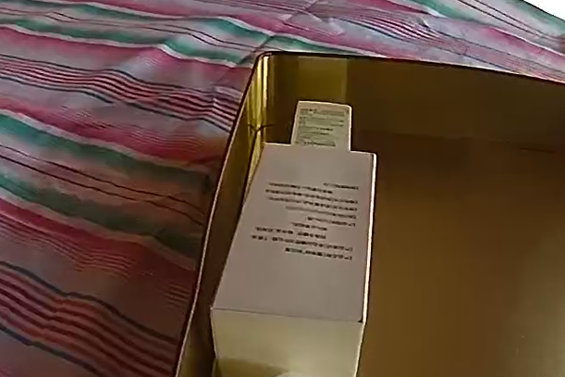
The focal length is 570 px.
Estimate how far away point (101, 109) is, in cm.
35.0
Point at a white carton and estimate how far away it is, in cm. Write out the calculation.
Pixel: (300, 260)
Edge pixels: (225, 264), (368, 279)
Size in pixels = √((368 − 225)² + (279 − 264)²) = 144 px
Real size ≈ 4.9 cm
Depth = focal length × real size / size in pixels = 570 × 4.9 / 144 = 19.4 cm
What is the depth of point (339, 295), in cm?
18.8
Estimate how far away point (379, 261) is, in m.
0.275
